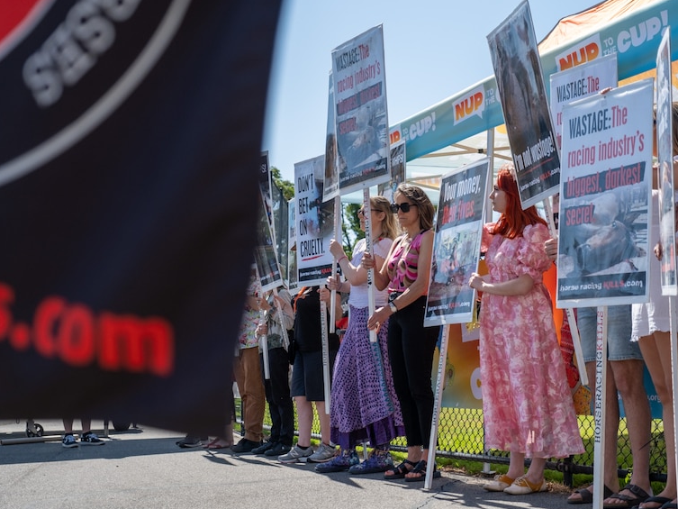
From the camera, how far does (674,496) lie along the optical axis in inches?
185

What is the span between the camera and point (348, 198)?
1369cm

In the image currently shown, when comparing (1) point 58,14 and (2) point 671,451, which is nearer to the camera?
(1) point 58,14

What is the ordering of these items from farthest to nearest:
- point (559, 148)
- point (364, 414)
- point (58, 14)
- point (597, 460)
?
point (364, 414) → point (559, 148) → point (597, 460) → point (58, 14)

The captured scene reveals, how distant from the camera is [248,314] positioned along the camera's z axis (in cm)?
990

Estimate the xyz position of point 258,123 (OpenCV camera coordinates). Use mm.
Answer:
(-114, -185, 1220)

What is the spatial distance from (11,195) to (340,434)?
6.44 m

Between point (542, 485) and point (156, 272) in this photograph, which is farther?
point (542, 485)

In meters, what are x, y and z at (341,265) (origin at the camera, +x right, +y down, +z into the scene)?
(0.02, 0.09, 7.23)

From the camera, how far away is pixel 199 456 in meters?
9.81

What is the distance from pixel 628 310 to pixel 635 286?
1.16 m

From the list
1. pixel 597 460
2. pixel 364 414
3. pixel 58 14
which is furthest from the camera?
pixel 364 414

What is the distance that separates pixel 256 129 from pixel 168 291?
10.4 inches

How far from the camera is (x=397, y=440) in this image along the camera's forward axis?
9046 mm

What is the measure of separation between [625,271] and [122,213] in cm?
342

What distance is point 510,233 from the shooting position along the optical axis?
589cm

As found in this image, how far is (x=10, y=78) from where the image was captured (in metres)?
1.22

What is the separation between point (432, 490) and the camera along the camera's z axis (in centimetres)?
612

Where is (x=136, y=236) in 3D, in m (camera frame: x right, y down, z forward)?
(-0.29, -0.03, 1.25)

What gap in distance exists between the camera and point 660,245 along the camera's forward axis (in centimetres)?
420

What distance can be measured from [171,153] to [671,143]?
122 inches

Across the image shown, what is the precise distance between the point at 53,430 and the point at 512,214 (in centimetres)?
1067

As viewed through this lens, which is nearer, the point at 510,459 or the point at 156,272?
the point at 156,272
